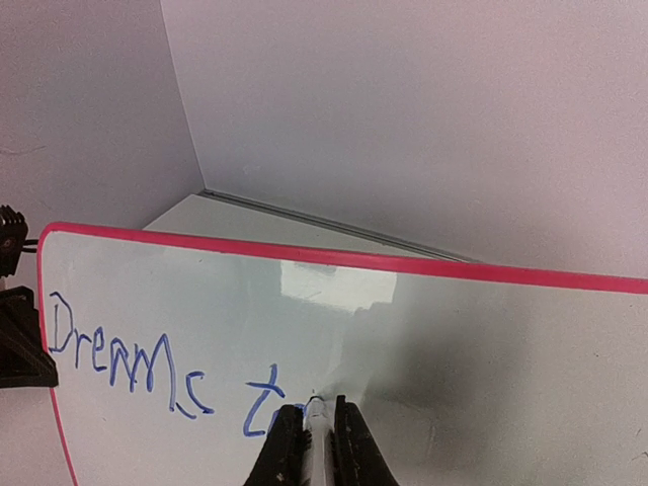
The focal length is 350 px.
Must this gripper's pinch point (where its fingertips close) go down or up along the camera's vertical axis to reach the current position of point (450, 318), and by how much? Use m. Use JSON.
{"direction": "up", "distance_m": 0.023}

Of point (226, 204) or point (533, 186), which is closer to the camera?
point (533, 186)

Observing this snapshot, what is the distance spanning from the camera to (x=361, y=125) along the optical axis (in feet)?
1.634

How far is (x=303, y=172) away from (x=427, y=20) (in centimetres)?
34.2

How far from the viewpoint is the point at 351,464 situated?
63 millimetres

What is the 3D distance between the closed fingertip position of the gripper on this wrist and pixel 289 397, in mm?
52

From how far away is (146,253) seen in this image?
160 millimetres

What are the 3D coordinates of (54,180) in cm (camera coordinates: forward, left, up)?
(49.1, 46.4, 11.0)

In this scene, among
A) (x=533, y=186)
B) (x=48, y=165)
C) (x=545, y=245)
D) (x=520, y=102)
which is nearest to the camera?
(x=520, y=102)

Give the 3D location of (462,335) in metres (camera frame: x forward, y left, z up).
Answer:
(0.121, -0.055, -0.035)

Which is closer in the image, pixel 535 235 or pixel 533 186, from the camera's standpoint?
pixel 533 186

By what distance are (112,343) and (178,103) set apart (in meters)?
0.645

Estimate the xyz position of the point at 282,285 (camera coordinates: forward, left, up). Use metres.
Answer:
(0.141, 0.014, -0.017)

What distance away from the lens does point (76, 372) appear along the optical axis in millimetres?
183

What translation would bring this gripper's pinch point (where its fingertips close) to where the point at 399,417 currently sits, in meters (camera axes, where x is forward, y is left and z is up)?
(0.034, -0.032, -0.020)

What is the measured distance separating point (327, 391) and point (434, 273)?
0.065m

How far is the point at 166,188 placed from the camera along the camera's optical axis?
714mm

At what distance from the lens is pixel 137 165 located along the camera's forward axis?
63.5 centimetres

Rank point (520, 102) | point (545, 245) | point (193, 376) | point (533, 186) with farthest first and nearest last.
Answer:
point (545, 245)
point (533, 186)
point (520, 102)
point (193, 376)

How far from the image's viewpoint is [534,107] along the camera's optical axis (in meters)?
0.344

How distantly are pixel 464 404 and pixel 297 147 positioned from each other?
53.3cm

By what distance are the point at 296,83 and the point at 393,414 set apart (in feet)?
1.658

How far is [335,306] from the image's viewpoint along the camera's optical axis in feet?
0.443

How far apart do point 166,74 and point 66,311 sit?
611 mm

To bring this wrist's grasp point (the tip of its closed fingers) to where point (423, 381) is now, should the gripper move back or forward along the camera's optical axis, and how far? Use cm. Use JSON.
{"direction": "forward", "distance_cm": 3.2}

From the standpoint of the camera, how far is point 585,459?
0.335ft

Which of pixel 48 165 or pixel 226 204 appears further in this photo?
pixel 226 204
